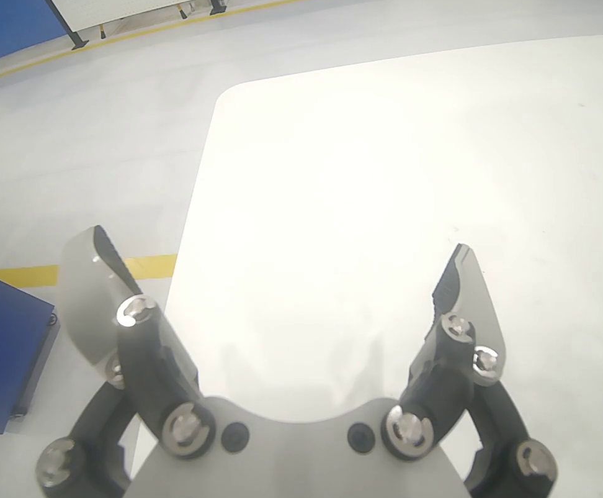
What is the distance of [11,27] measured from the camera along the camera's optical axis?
248.9 centimetres

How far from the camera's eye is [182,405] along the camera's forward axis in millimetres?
66

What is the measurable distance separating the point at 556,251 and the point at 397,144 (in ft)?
0.682

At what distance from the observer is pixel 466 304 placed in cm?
9.3

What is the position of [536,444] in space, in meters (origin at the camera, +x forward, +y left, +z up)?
(0.070, -0.058, -0.048)

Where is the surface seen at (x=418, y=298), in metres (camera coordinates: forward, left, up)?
(0.267, -0.105, -0.044)

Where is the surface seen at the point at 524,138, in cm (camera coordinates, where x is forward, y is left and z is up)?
(34.5, -27.4, 13.4)

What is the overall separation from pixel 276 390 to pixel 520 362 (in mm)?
194

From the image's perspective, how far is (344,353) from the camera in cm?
25.4

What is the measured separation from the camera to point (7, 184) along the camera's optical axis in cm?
168.8

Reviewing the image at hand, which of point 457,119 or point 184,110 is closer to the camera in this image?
point 457,119

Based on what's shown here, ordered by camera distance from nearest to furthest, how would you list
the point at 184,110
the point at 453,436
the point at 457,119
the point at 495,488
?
1. the point at 495,488
2. the point at 453,436
3. the point at 457,119
4. the point at 184,110

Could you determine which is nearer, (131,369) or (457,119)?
(131,369)

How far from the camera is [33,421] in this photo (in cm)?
100.4

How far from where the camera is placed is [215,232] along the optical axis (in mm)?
346

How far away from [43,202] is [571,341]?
2.104 meters

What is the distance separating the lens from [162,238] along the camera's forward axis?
1.269 meters

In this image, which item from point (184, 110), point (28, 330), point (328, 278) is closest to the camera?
point (328, 278)

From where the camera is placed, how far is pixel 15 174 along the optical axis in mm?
1718

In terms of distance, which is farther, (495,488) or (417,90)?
(417,90)

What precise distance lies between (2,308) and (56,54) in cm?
318.0

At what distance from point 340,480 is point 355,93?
0.488 m

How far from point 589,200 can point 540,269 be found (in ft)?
0.364
